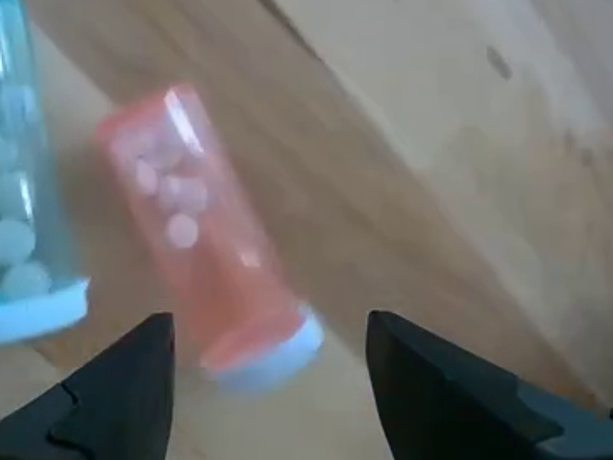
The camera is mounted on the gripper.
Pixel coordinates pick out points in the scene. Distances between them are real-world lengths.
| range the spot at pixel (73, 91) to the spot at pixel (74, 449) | 83 millimetres |
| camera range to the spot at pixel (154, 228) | 120 millimetres |
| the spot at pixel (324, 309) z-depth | 140 millimetres |
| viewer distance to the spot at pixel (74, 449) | 54 millimetres |
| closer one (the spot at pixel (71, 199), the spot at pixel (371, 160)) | The spot at pixel (71, 199) |
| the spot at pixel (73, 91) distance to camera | 112 millimetres |
